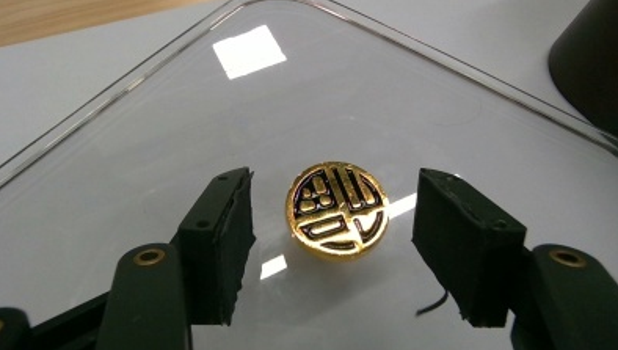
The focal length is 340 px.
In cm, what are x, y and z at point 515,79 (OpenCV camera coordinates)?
(11.6, -5.4, 19.2)

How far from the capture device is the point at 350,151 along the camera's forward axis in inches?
6.40

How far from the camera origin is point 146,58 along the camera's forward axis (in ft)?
0.61

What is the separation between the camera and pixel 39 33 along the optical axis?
20.1 cm

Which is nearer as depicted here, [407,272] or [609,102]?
[407,272]

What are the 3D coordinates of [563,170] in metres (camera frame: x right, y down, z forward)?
(0.123, -0.002, 0.164)

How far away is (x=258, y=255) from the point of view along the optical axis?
136 mm

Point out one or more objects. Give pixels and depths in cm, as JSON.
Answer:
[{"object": "gold knob", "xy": [336, 207], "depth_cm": 10.3}]

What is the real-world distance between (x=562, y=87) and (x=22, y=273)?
26.8 cm

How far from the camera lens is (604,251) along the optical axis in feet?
0.48

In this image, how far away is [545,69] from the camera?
0.20 metres

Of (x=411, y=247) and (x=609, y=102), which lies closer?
(x=411, y=247)

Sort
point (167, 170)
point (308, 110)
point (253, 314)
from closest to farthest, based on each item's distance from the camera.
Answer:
point (253, 314), point (167, 170), point (308, 110)

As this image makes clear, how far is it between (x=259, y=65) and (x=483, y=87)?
0.12 m

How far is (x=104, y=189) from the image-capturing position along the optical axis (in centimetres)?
14.6

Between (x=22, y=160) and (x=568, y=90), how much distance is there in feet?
0.89

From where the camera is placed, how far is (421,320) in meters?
0.13

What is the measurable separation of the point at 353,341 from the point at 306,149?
0.274ft
